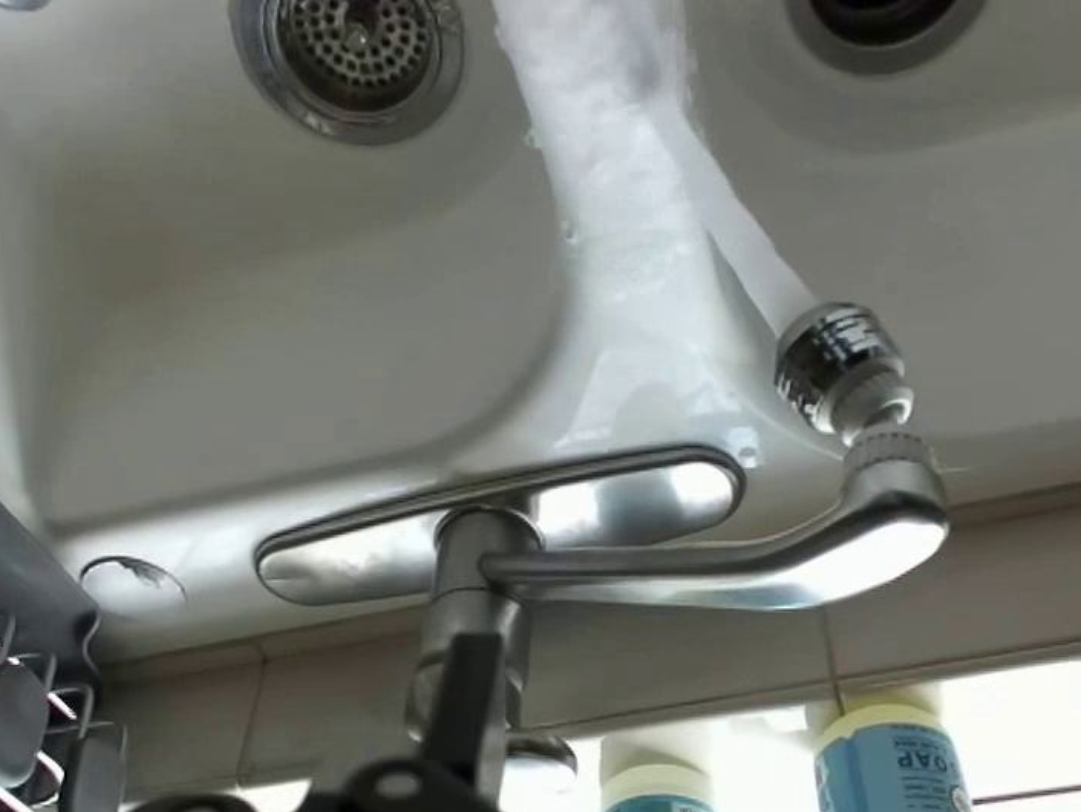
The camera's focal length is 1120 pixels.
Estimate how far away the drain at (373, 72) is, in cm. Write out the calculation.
True size ≈ 11.3 cm
Opposite edges: (248, 72), (460, 72)
Size in pixels = 460 − 248 = 212 px
Depth = focal length × true size / size in pixels = 1120 × 11.3 / 212 = 59.7 cm
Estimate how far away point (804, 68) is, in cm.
65.3
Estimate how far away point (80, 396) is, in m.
0.618
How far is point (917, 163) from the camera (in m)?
0.661
